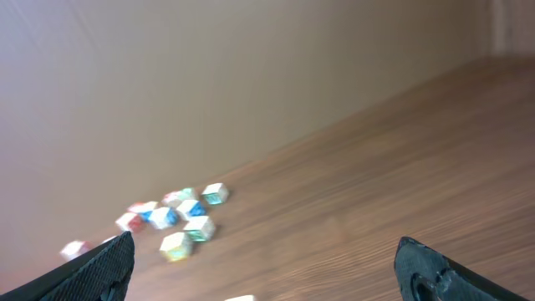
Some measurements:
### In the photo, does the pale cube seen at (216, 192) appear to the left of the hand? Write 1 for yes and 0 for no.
1

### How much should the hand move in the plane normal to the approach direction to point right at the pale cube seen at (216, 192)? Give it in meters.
It's 0.097 m left and 0.224 m down.

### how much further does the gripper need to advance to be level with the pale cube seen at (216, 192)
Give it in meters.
Around 0.373 m to go.

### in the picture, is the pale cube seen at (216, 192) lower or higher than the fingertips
The pale cube seen at (216, 192) is higher in the picture.

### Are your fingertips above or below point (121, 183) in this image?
The fingertips appear below point (121, 183) in the image.

